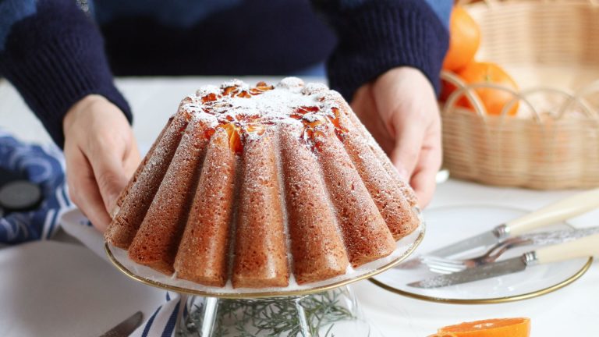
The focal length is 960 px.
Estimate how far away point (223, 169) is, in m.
0.638
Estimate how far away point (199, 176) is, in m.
0.657
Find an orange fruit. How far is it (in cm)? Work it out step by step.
Pixel: (487, 93)
Edge pixels: (458, 72), (518, 103)
Span in pixels = sqrt((518 - 458)**2 + (103 - 72)**2) = 68 px
Real span ~ 6.9 cm
Depth = focal length * real span / span in pixels = 960 * 6.9 / 68 = 97.4 cm
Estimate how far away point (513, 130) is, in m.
0.919
